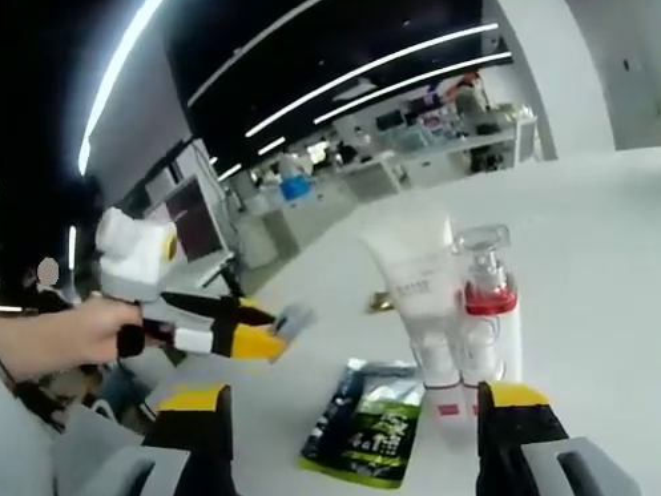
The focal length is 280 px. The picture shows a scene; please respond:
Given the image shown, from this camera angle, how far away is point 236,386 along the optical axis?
406 millimetres

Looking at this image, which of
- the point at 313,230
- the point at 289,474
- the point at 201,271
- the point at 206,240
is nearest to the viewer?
the point at 289,474

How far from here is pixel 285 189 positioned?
3.288 metres

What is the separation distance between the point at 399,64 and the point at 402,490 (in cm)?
490.9

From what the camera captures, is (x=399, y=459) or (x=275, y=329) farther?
(x=275, y=329)

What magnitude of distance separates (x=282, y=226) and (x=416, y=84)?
10.356 ft

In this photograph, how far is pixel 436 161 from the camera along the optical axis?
228.8 cm

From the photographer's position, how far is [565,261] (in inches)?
12.45

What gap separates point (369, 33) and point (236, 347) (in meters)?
4.275

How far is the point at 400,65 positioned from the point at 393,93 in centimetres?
52.1

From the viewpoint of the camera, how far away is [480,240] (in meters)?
0.161

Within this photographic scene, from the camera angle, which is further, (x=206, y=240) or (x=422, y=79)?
(x=422, y=79)

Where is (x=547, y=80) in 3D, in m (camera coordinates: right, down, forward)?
(1.904, -1.583, 1.638)

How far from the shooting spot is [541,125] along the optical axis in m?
1.992

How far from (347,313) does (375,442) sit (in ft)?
0.899

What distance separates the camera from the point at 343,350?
15.30 inches

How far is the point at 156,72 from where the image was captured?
49.7 centimetres

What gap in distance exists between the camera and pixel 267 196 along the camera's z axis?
3.522 m

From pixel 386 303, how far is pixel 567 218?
41.3 cm

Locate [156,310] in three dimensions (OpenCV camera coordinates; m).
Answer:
(-0.154, 0.052, 0.209)

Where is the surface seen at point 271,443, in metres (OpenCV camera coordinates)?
(-0.074, 0.226, 0.267)

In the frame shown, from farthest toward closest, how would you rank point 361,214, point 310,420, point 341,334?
point 361,214
point 341,334
point 310,420

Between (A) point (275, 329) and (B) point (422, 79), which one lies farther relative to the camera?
(B) point (422, 79)
